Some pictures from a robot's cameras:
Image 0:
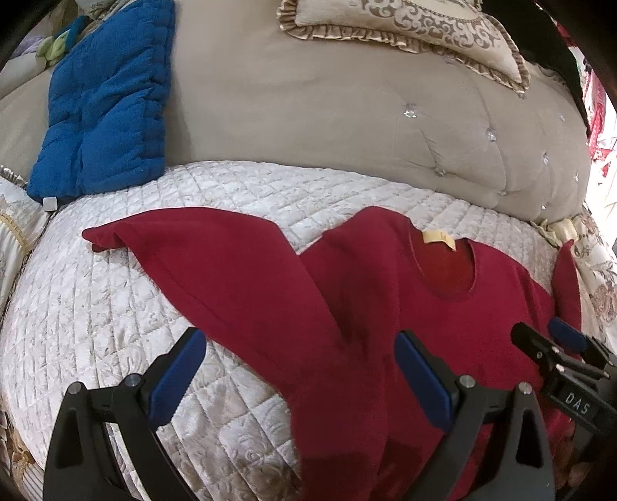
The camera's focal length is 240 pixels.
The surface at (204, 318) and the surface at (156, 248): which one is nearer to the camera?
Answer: surface at (204, 318)
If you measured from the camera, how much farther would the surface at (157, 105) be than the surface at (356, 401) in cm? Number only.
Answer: 16.8
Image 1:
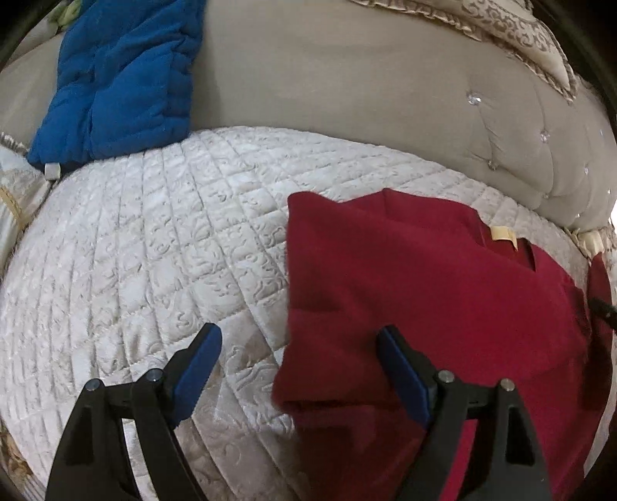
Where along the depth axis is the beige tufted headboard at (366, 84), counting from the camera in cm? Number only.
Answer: 25.8
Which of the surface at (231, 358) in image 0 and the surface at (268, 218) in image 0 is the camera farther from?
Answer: surface at (268, 218) in image 0
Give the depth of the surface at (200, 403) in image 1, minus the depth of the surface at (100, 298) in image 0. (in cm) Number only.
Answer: -8.2
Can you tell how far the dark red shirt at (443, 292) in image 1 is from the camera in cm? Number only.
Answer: 12.4
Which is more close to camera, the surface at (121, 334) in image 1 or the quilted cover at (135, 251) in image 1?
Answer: surface at (121, 334) in image 1
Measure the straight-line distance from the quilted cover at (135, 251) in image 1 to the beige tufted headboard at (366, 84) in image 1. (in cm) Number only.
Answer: 35.2
